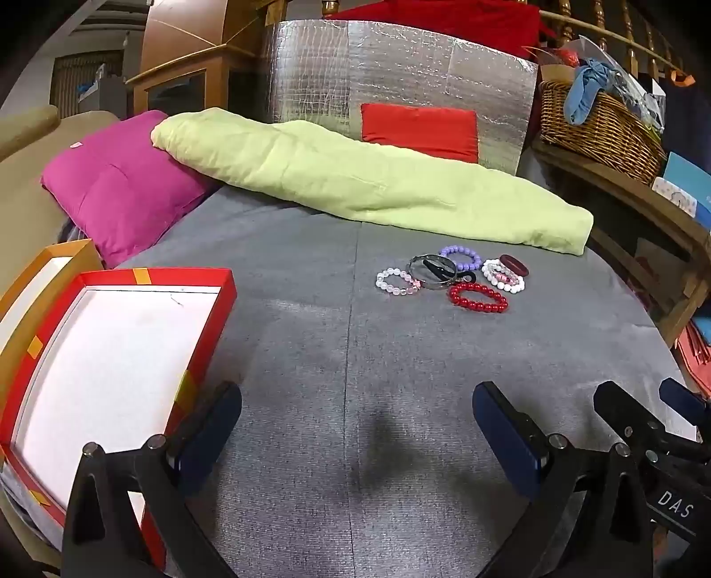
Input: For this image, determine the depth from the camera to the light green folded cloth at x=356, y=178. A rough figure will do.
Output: 15 inches
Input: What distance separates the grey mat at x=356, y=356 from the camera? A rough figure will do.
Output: 9 inches
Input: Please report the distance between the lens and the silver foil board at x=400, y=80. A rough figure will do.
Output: 28 inches
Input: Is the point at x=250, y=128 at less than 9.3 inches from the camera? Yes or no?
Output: no
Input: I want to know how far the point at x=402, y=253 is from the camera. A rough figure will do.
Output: 14 inches
